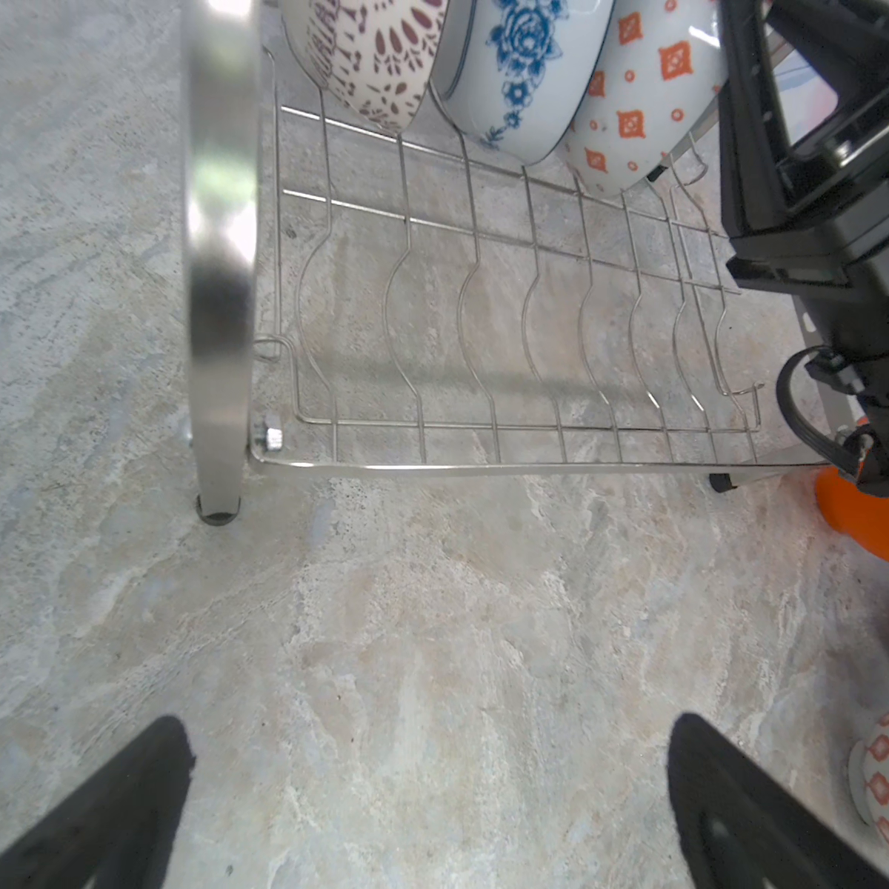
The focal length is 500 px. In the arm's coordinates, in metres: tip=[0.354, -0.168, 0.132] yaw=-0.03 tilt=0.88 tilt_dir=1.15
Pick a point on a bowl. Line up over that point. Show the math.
Bowl: at (660, 72)
Where the gripper would land: (307, 681)
Error right in the picture ≈ 0.089 m
Error up in the picture ≈ 0.201 m
Picture right, in the arm's axes = (cos(yaw), sin(yaw)) = (cos(-0.03), sin(-0.03)) = (1.000, -0.030)
Picture up, in the arm's axes = (-sin(yaw), cos(yaw)) = (0.030, 1.000)
Move = error right × picture right + error up × picture up = 0.089 × (1.000, -0.030) + 0.201 × (0.030, 1.000) = (0.095, 0.198) m
Goal = tip + move = (0.354, -0.168) + (0.095, 0.198) = (0.449, 0.030) m
Distance to move = √(0.095² + 0.198²) = 0.220 m
Lined up before moving (within 0.02 m)? 0.220 ≥ 0.02, so no
